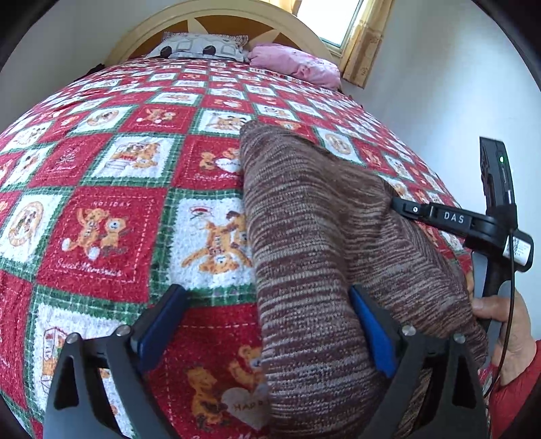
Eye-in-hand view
distance camera the spot at (330, 190)
Answer: About 13.8 centimetres from the camera.
At what distance from the camera does the spot at (201, 196) appear?
Answer: Its depth is about 15.6 centimetres.
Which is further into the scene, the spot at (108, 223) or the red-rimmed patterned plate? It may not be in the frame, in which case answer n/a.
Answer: n/a
Give a pixel on the brown striped knit garment, and its distance along the optical axis in centimeters. It may not be in the frame, in which case answer n/a.
Answer: (321, 220), 10.9 centimetres
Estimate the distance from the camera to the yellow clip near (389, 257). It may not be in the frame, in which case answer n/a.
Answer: n/a
